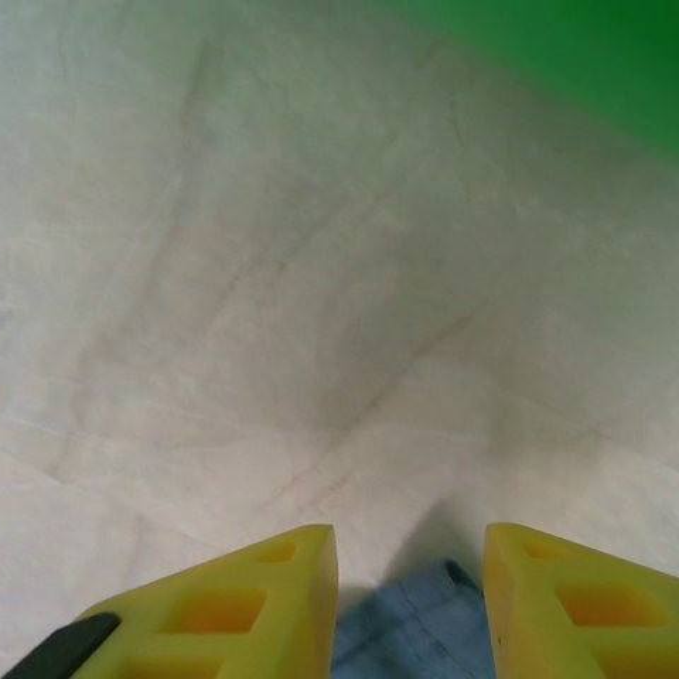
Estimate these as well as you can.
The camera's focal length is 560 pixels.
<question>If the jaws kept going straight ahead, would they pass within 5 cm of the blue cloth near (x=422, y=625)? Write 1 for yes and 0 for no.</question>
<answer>1</answer>
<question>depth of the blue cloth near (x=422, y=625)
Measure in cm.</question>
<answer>10.7 cm</answer>
